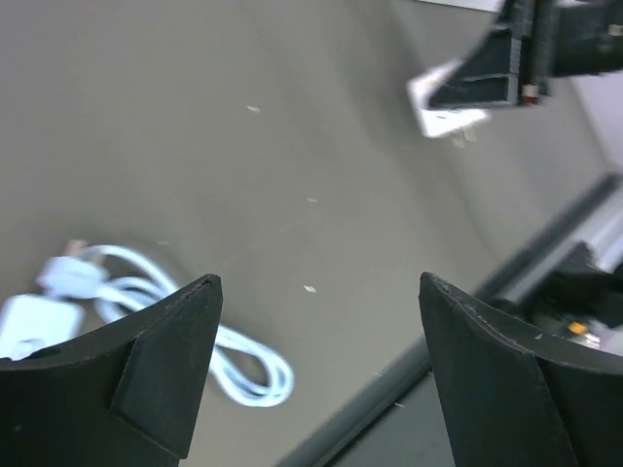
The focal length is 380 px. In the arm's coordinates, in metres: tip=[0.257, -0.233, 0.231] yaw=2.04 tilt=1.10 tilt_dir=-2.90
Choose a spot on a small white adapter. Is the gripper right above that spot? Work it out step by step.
Small white adapter: pixel (438, 124)
Spot straight below the gripper: (227, 294)
Offset right in the image: about 0.201 m
Offset up in the image: about 0.178 m
Image right, in the arm's axes = (cos(yaw), sin(yaw)) = (cos(2.04), sin(2.04)) = (-0.452, 0.892)
Image up, in the arm's axes = (-sin(yaw), cos(yaw)) = (-0.892, -0.452)
Move = offset right * image right + offset up * image up = 0.201 * (-0.452, 0.892) + 0.178 * (-0.892, -0.452) = (-0.250, 0.099) m
New position = tip + move = (0.257, -0.233) + (-0.250, 0.099) = (0.007, -0.134) m
Distance to move = sqrt((-0.250)^2 + 0.099^2) = 0.269 m
Lined up (within 0.02 m)? 0.269 >= 0.02, so no
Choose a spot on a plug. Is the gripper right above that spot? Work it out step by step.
Plug: pixel (35, 323)
Spot straight below the gripper: (227, 294)
Offset right in the image: about -0.137 m
Offset up in the image: about -0.022 m
Image right, in the arm's axes = (cos(yaw), sin(yaw)) = (cos(2.04), sin(2.04)) = (-0.452, 0.892)
Image up, in the arm's axes = (-sin(yaw), cos(yaw)) = (-0.892, -0.452)
Move = offset right * image right + offset up * image up = -0.137 * (-0.452, 0.892) + (-0.022) * (-0.892, -0.452) = (0.082, -0.112) m
New position = tip + move = (0.257, -0.233) + (0.082, -0.112) = (0.339, -0.345) m
Distance to move = sqrt(0.082^2 + (-0.112)^2) = 0.139 m
Lined up (within 0.02 m)? 0.139 >= 0.02, so no
